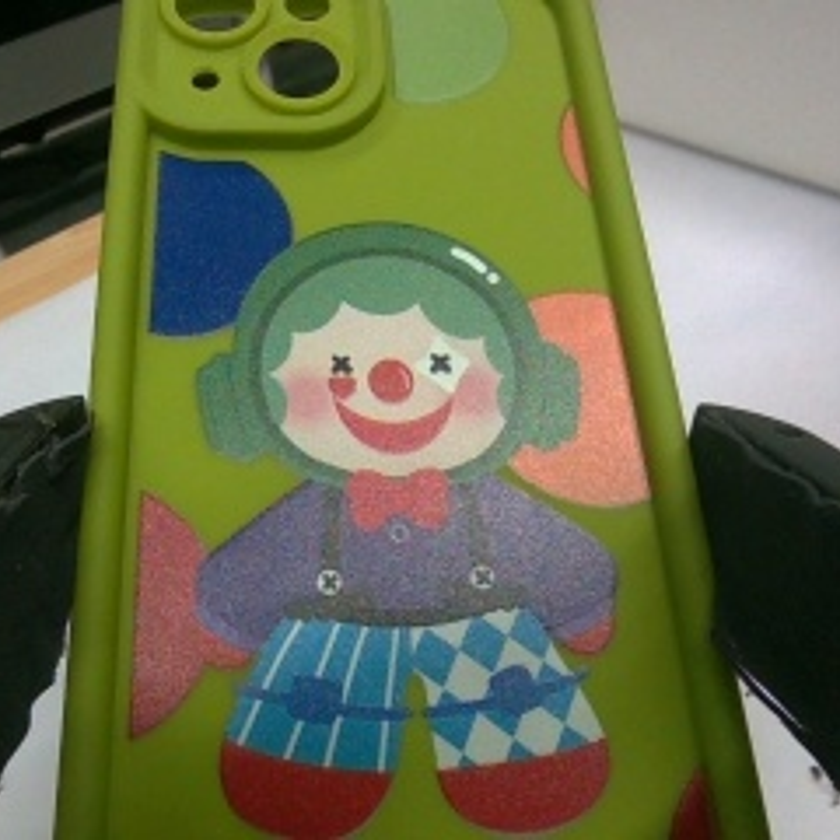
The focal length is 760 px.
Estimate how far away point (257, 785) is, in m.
0.074
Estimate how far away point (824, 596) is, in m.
0.069
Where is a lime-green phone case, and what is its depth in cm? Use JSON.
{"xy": [393, 656], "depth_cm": 7.9}
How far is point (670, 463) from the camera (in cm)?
8.7
